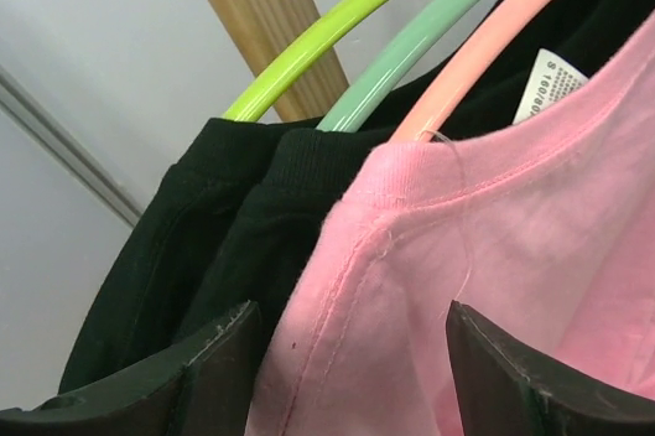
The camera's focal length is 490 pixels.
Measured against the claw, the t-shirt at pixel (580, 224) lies right.
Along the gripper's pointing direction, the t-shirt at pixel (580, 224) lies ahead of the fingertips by two inches.
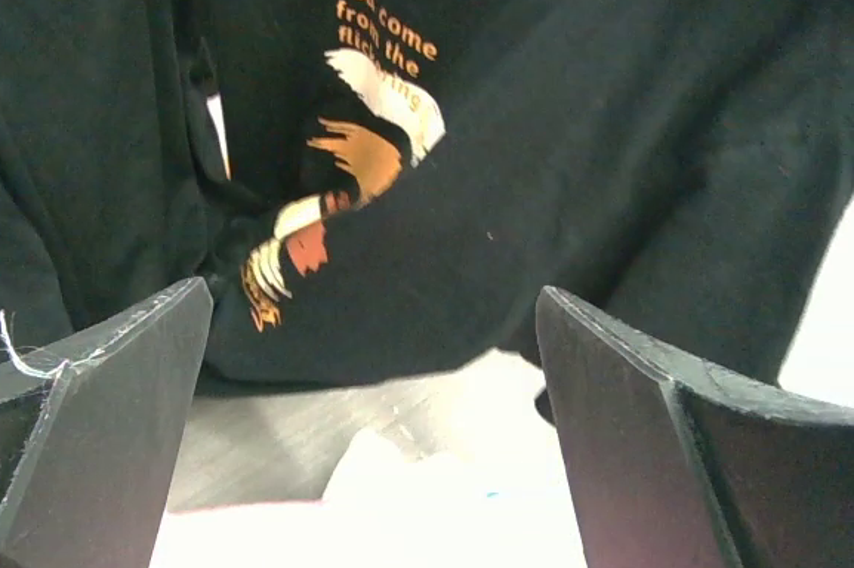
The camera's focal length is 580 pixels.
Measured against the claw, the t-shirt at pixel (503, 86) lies right.
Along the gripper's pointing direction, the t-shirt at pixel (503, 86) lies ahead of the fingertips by six inches.
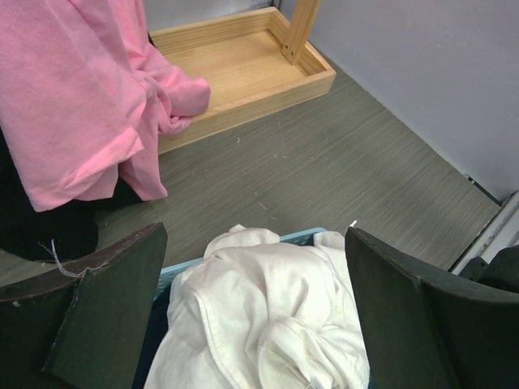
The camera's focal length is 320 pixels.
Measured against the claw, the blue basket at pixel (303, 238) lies right.
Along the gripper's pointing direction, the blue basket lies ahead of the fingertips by six inches.
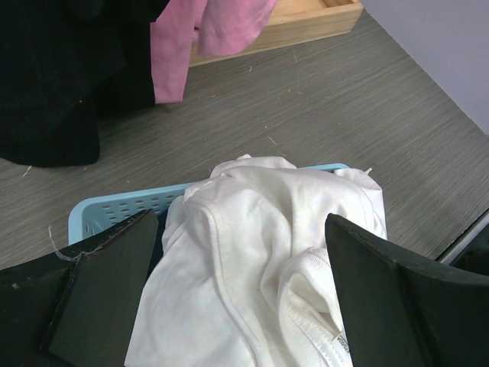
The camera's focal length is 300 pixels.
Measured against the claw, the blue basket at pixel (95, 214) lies left.
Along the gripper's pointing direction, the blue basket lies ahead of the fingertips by three inches.
